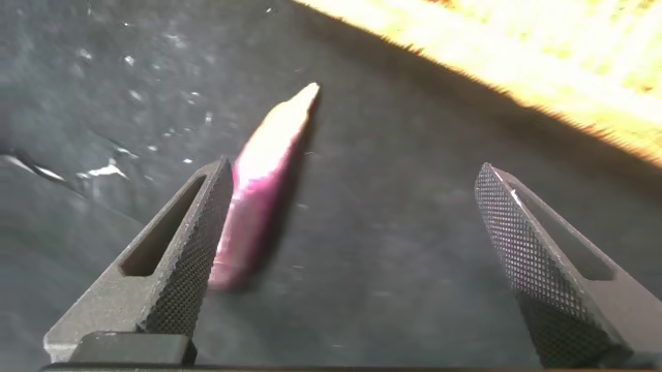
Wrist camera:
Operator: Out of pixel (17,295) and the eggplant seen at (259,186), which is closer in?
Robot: The eggplant seen at (259,186), I think.
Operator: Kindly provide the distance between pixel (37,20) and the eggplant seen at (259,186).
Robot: About 10.3 in apart.
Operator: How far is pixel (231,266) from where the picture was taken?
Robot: 10.0 in from the camera.
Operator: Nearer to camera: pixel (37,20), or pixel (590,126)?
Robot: Pixel (590,126), by the look of it.
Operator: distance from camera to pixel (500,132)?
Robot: Roughly 9.5 in.
